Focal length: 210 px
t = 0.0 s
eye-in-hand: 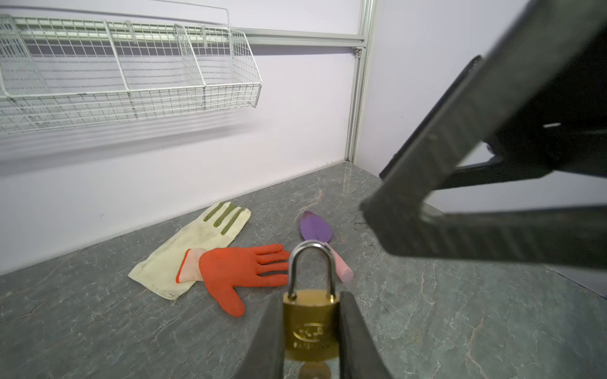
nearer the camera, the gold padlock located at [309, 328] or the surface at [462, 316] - The gold padlock located at [309, 328]
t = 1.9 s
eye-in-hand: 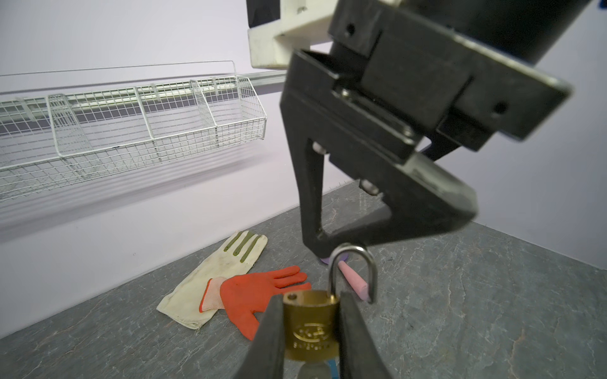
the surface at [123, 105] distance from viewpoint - 0.44 m
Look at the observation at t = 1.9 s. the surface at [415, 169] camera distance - 0.06 m
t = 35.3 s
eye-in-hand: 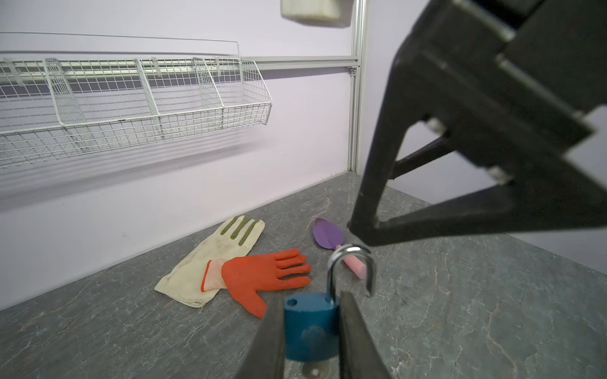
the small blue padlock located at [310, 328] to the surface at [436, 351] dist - 0.35 m
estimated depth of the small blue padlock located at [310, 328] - 0.08 m
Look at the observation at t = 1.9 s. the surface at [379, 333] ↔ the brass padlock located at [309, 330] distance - 0.34 m
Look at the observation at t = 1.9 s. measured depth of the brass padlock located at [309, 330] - 0.07 m
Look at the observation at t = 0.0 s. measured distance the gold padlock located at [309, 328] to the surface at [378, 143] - 0.78 m
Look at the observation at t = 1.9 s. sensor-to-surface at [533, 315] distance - 0.33 m
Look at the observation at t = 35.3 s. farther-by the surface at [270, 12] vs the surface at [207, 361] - 0.24 m
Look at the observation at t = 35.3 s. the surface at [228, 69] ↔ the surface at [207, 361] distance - 0.55 m
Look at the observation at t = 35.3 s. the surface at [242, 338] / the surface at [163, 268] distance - 0.26 m
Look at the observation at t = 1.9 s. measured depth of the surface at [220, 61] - 0.52 m
